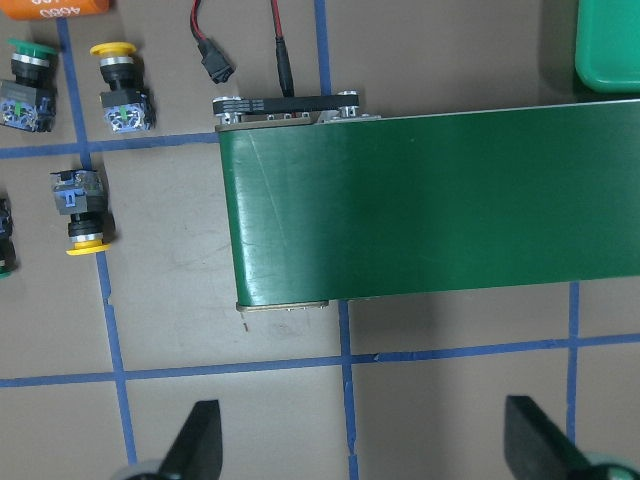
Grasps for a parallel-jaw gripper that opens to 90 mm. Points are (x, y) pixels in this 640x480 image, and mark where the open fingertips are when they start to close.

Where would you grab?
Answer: [[98, 95], [158, 88]]

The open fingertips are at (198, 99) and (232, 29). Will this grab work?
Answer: Yes

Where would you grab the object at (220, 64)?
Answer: [[195, 72], [233, 47]]

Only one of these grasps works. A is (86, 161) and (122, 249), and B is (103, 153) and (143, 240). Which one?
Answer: A

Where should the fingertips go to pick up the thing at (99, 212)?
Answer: [[73, 164], [104, 253]]

